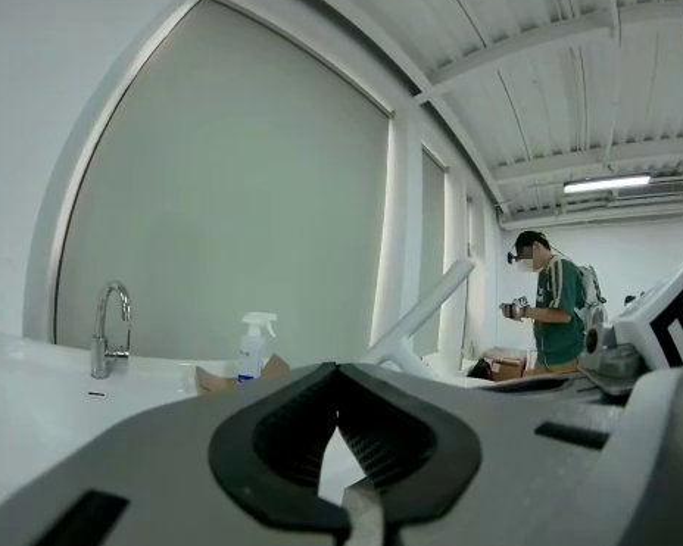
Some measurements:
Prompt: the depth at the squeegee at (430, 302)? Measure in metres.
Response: 0.195 m

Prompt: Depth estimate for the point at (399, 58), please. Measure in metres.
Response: 1.158 m

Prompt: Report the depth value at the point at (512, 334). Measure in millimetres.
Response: 3205 mm

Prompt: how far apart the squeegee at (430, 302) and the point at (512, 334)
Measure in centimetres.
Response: 426.6 cm

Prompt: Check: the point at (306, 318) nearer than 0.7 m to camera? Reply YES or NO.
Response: NO

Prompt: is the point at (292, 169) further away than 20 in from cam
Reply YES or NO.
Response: YES

